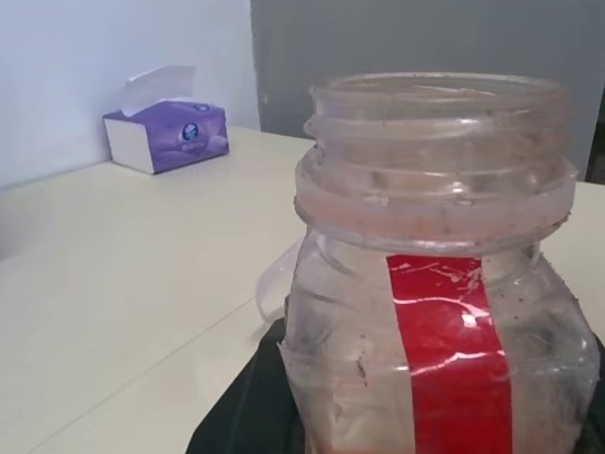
Physically, the tissue box near x=176, y=133 is about 14.2 centimeters in length.
Looking at the red strip and the tissue box near x=176, y=133, the one further back is the tissue box.
The distance between the lens and the bottle is 6.0 centimeters.
A grasp on the tissue box near x=176, y=133 requires a jaw opening of about 7.8 centimeters.
